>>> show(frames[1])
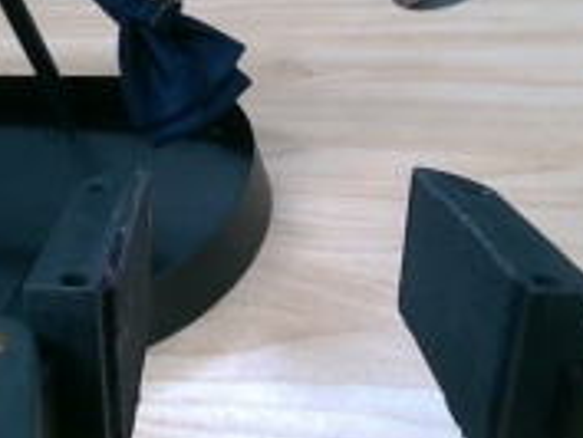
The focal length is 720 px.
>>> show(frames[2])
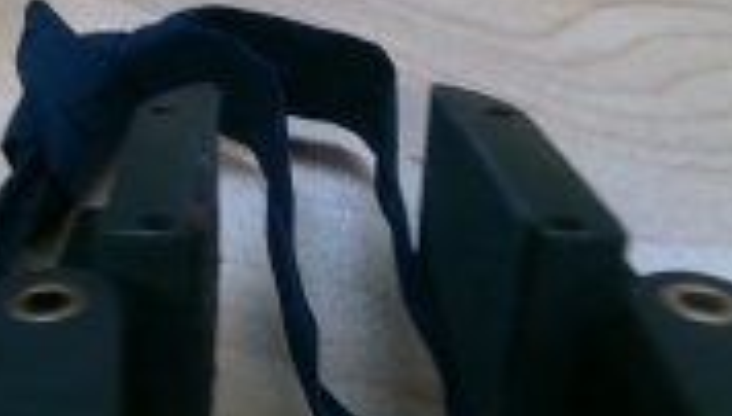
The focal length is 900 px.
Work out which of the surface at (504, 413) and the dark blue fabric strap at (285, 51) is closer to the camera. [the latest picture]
the surface at (504, 413)
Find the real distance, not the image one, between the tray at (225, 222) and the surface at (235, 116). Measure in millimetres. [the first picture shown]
78 millimeters
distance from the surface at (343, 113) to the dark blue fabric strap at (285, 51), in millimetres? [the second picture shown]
11 millimeters
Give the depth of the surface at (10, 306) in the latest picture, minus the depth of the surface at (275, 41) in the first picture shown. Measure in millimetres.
-357 millimeters
